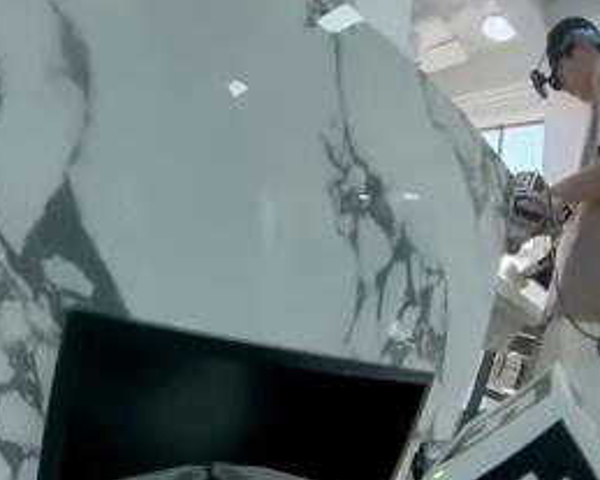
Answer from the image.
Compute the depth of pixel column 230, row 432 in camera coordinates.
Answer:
~16.0 cm
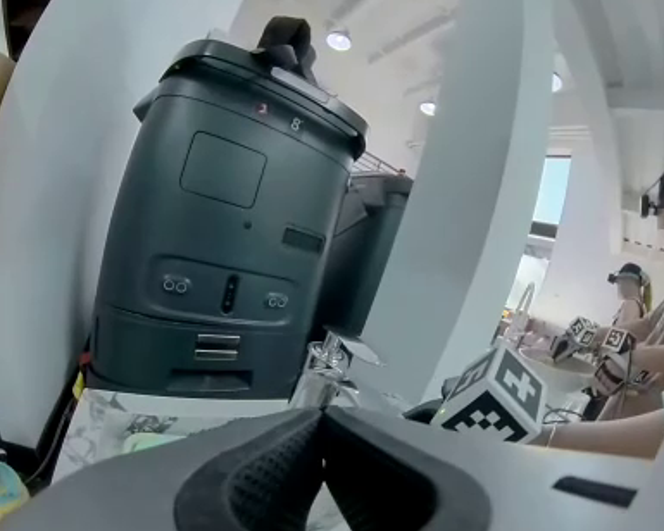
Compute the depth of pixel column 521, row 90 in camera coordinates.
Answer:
~42.7 cm
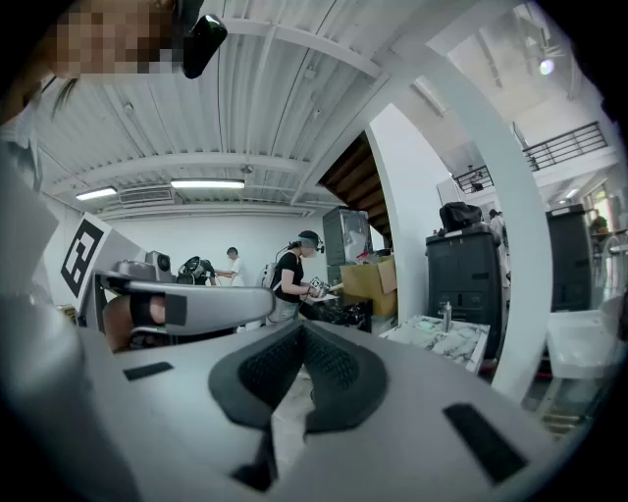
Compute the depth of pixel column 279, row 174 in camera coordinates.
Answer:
~244.7 cm
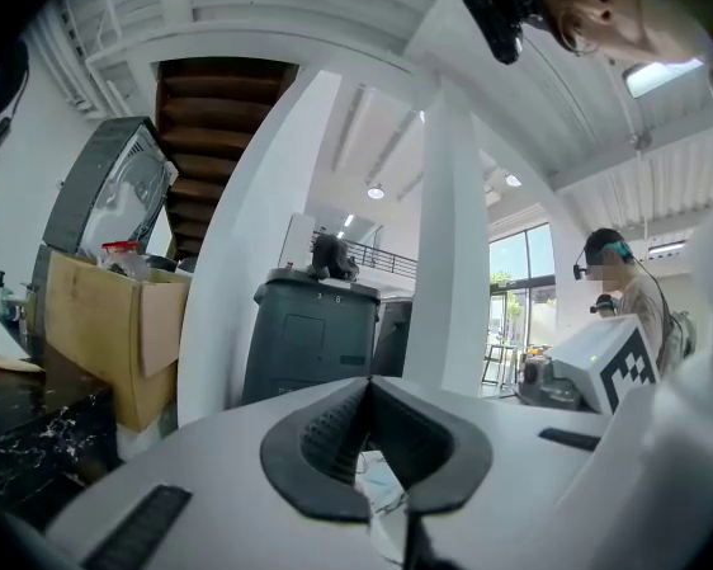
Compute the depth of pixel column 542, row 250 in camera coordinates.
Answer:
~417.8 cm
